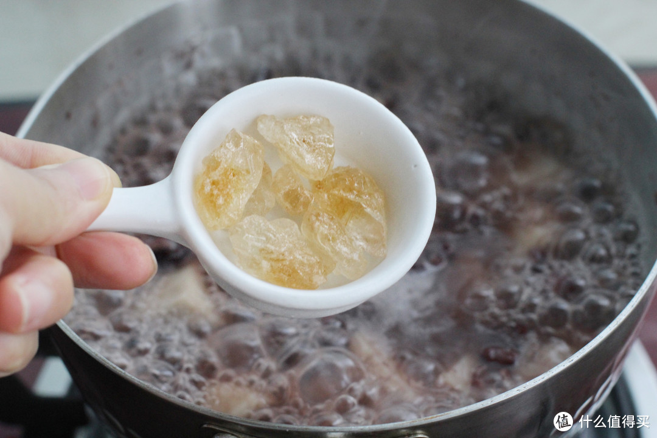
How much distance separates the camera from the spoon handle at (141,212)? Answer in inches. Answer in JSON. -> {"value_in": 9.1}
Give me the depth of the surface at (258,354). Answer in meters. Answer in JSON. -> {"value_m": 0.304}
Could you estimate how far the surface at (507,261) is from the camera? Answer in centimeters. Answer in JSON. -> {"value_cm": 32.8}
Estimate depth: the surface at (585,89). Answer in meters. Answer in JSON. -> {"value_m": 0.344}
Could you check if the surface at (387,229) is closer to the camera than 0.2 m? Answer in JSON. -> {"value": false}
